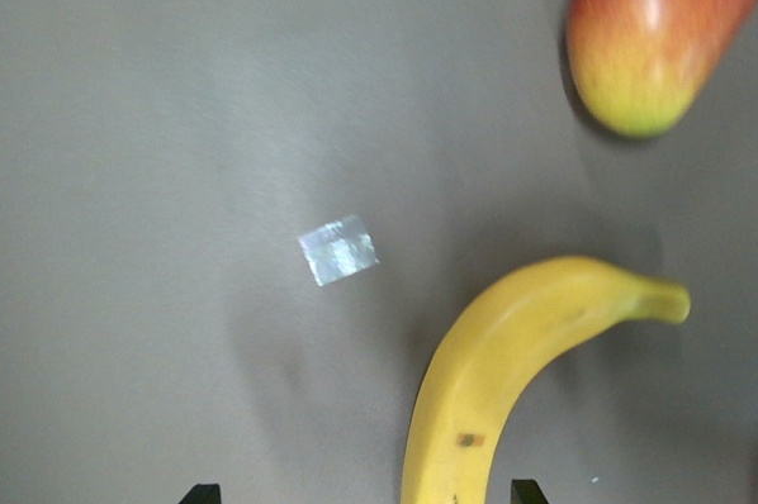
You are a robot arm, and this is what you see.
Q: If the robot collected items in top-down order as shown in the photo, which of the mango-like fruit at pixel column 644, row 62 or the banana at pixel column 497, row 418 would be collected earlier?
A: the mango-like fruit
Q: In top-left-origin pixel coordinates, would checking whether the y of the mango-like fruit at pixel column 644, row 62 exceeds the y of the banana at pixel column 497, row 418 return true?
A: no
Q: If horizontal pixel positions are counted from the image's left edge, is the mango-like fruit at pixel column 644, row 62's value larger or smaller than the gripper's?
A: larger
Q: Facing the camera, which way do I nudge the mango-like fruit at pixel column 644, row 62 so it gets nearer the banana at pixel column 497, row 418, my right or left?
A: right
